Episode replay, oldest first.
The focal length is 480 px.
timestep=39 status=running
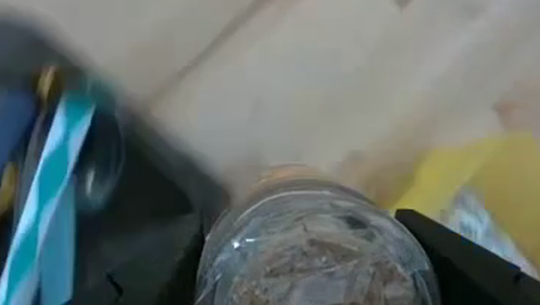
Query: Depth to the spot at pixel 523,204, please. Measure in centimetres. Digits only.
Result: 26.5
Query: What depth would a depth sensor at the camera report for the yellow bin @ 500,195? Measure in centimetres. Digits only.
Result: 26.4
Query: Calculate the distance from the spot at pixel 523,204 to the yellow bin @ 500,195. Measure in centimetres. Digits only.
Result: 1.3
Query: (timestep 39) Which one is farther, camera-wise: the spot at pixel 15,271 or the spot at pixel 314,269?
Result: spot at pixel 15,271
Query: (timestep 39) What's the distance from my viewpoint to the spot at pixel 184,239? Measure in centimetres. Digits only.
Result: 8.9
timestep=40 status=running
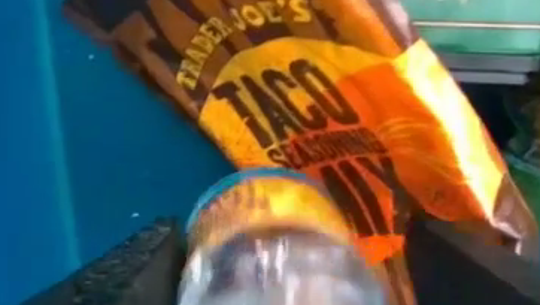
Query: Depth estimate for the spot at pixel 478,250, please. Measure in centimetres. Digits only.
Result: 8.5
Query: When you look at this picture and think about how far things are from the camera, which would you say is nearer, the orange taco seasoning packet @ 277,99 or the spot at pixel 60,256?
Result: orange taco seasoning packet @ 277,99
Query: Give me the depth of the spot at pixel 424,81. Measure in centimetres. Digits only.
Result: 9.1
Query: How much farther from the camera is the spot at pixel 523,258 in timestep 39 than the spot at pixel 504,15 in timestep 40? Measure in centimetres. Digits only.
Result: 17.0
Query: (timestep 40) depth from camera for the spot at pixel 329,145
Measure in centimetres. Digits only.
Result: 10.4
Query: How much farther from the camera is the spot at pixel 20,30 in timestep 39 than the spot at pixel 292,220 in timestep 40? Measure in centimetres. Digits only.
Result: 15.5
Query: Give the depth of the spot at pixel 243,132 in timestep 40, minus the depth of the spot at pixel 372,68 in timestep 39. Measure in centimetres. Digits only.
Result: -19.0
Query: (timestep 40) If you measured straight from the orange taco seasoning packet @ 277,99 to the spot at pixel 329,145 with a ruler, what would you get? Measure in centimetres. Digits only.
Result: 1.5
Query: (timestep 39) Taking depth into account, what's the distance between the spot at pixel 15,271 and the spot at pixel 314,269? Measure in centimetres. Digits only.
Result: 16.1
